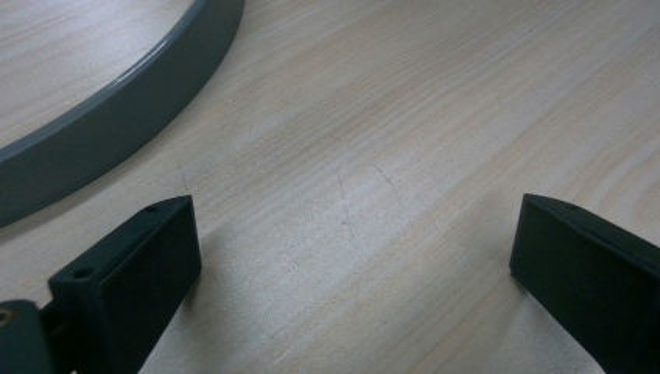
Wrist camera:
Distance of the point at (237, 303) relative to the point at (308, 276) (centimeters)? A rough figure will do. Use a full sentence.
Taking depth into account, the point at (308, 276) and the point at (237, 303) are 2 centimeters apart.
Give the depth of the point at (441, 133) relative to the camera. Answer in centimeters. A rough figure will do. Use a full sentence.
From the lens, the point at (441, 133) is about 12 centimeters away.
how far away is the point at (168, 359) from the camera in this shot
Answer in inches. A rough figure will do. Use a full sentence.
Relative to the camera, the point at (168, 359) sits at a depth of 3 inches.
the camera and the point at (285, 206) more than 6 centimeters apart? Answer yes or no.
Yes
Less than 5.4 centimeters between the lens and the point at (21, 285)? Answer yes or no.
No
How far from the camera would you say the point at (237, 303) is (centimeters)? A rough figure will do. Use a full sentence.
Seen from the camera, the point at (237, 303) lies at a depth of 9 centimeters.
